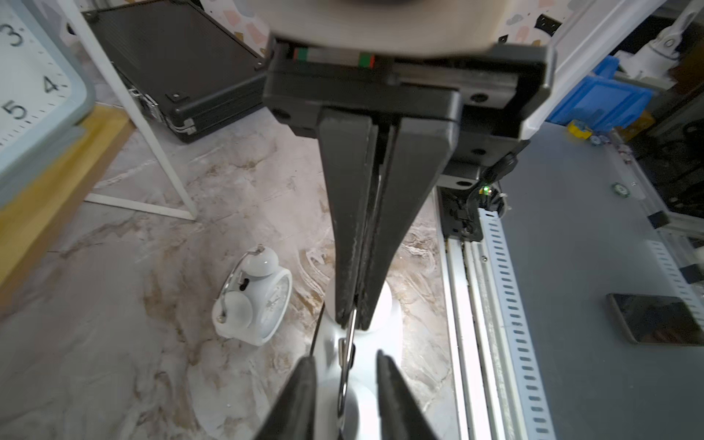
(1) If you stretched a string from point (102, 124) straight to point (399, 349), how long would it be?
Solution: I'd say 28.1 centimeters.
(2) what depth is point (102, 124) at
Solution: The depth is 20.5 centimeters.
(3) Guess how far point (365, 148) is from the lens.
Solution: Roughly 8.1 centimeters.
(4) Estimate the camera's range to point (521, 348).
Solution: Maybe 34.9 centimeters.
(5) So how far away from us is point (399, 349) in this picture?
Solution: Somewhere near 11.9 centimeters.
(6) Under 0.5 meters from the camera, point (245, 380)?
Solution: Yes
